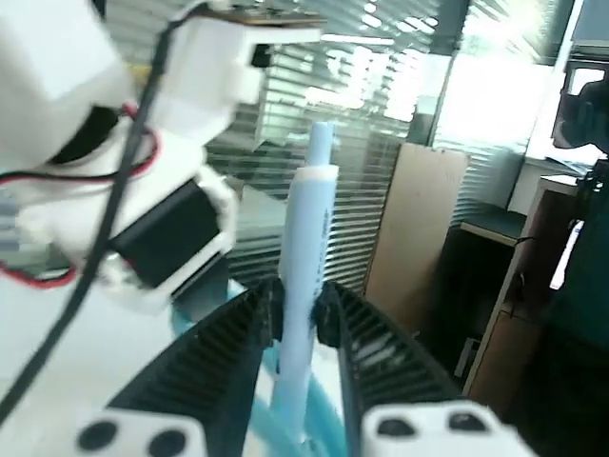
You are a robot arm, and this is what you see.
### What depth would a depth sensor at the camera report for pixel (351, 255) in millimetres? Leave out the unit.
1180

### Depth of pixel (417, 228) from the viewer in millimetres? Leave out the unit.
1367

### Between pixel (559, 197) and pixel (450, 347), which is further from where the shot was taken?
pixel (450, 347)

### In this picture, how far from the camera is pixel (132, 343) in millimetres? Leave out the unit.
461

